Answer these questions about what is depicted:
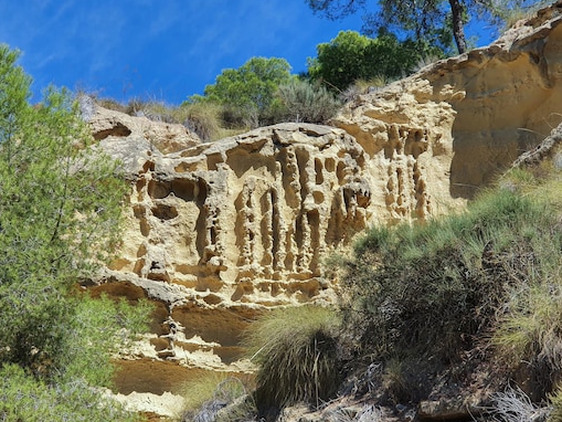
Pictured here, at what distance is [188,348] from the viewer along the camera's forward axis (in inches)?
459

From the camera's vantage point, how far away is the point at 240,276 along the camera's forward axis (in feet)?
40.0

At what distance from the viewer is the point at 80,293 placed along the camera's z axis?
1094 cm

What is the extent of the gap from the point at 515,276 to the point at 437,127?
6.24 m

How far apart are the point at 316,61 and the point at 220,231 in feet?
34.0

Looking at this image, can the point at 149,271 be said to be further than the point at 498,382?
Yes

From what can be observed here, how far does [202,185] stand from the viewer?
1282 centimetres

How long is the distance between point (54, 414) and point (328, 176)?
638 cm

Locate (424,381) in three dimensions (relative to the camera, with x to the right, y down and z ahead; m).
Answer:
(1.33, 1.58, 7.89)

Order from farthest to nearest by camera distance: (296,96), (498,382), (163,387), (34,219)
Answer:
1. (296,96)
2. (163,387)
3. (34,219)
4. (498,382)

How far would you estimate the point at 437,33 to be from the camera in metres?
20.0

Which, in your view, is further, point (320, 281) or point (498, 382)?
point (320, 281)

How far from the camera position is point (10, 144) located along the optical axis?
9.54 metres

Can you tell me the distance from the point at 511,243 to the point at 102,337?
4.35 metres

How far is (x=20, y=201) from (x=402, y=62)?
1154 cm

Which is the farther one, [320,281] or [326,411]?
[320,281]

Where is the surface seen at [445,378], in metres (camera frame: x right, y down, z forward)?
(1.49, 1.52, 7.74)

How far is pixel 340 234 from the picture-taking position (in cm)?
1263

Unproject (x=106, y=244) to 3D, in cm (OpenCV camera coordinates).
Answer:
(-233, 45, 1131)

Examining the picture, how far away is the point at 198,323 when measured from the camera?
1186 centimetres

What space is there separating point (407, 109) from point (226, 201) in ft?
11.3

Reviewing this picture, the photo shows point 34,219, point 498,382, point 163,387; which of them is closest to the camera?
point 498,382

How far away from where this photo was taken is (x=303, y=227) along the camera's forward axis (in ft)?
41.2
